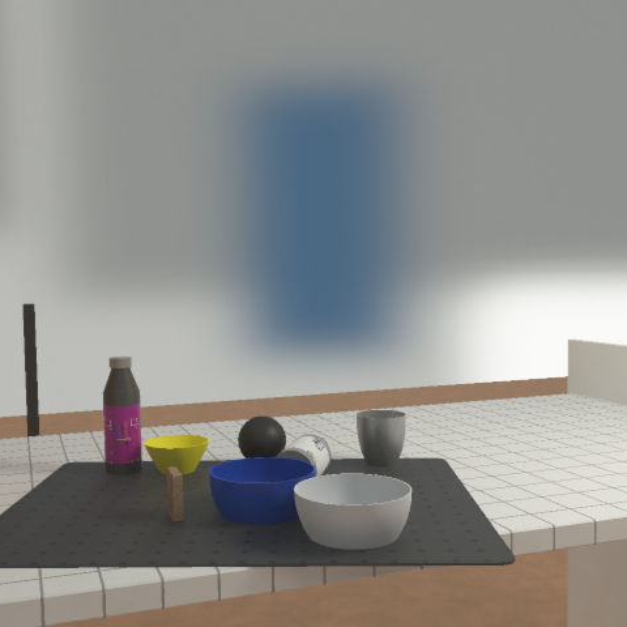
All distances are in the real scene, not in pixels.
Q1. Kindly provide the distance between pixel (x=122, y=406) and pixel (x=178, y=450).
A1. about 10 centimeters

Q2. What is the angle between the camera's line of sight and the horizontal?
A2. about 3 deg

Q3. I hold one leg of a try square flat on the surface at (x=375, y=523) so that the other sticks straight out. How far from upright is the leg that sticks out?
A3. about 77 deg

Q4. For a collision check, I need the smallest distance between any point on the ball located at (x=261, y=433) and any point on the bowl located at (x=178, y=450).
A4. about 4 centimeters

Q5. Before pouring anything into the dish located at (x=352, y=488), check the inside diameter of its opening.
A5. about 11 centimeters

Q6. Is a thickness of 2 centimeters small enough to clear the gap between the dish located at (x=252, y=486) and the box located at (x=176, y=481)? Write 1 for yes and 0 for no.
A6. 1

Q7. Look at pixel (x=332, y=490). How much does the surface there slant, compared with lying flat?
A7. about 79 deg

